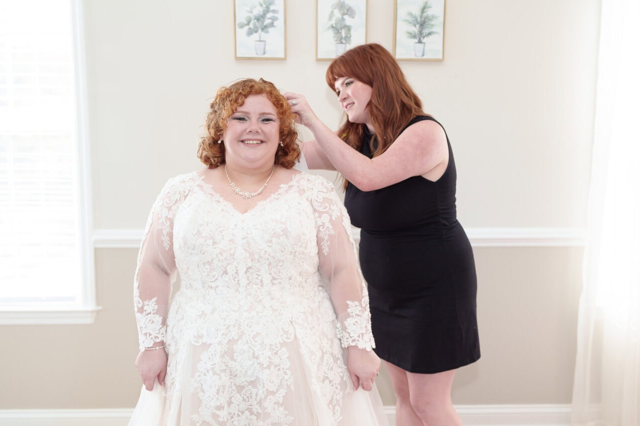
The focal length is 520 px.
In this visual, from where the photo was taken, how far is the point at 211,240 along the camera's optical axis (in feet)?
4.74

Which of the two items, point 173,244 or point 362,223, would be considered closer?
point 173,244

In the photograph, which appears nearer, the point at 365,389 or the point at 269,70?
the point at 365,389

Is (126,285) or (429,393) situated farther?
(126,285)

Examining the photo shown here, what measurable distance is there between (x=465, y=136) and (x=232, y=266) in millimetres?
1465

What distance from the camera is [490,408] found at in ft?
8.55

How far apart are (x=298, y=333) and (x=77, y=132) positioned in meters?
1.55

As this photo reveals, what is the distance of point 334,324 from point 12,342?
71.2 inches

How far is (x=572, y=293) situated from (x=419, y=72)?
4.28 feet

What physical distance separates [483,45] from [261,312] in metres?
1.69

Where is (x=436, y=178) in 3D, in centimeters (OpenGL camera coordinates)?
(39, 12, -177)

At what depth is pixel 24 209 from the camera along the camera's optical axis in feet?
8.15

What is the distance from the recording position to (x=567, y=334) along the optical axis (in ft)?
8.49

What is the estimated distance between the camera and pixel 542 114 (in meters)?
2.46

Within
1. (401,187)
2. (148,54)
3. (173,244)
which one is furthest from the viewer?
(148,54)

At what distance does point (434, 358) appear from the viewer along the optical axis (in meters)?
1.81

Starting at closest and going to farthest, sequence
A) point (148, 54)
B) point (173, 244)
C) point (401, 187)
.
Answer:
point (173, 244)
point (401, 187)
point (148, 54)

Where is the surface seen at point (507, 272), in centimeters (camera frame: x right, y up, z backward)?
(91, -29, -255)

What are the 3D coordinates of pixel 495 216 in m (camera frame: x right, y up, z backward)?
(0.84, -0.02, -2.51)

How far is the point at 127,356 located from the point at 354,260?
1.51 meters

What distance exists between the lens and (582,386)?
249cm

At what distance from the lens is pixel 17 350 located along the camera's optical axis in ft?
8.20

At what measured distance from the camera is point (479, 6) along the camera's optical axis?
238 cm
